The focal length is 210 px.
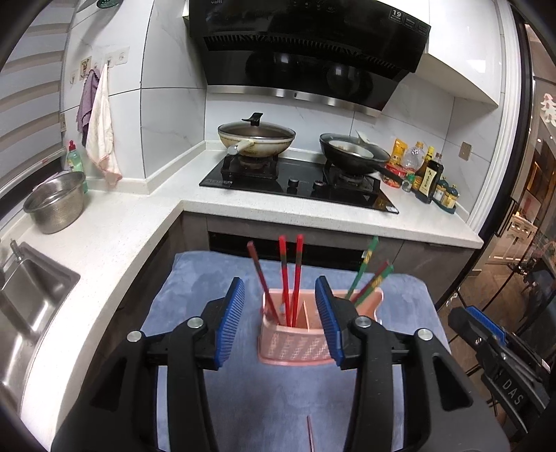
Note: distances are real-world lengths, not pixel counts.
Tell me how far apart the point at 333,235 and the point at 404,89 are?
95.0 cm

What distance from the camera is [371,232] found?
0.667 metres

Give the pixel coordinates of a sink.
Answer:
(31, 295)

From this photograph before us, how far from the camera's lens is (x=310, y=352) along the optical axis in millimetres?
290

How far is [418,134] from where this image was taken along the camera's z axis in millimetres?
982

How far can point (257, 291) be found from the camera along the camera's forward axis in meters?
0.453

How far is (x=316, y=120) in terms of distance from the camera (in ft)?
3.303

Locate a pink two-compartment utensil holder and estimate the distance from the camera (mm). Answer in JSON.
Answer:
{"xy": [295, 342], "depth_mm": 264}

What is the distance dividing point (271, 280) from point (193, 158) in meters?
0.758

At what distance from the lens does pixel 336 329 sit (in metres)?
0.076

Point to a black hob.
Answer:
(298, 180)

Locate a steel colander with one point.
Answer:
(55, 201)

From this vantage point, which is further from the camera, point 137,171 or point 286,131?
point 286,131

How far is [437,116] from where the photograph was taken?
2.943 ft

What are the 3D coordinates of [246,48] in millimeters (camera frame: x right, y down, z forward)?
(-137, -750, 671)

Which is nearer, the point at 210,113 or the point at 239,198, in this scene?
the point at 239,198

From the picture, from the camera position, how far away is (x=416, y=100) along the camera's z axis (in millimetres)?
873

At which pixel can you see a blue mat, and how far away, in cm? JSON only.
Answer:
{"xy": [208, 271], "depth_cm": 47.7}

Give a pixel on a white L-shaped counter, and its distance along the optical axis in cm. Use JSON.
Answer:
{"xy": [114, 229], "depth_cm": 45.6}

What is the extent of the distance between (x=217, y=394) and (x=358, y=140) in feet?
3.508

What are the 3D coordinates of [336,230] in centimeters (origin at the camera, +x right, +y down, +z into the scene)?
(18.9, 1.6, 67.7)

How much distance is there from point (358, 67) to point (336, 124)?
0.356 metres

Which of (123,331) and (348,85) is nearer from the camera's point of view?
(123,331)
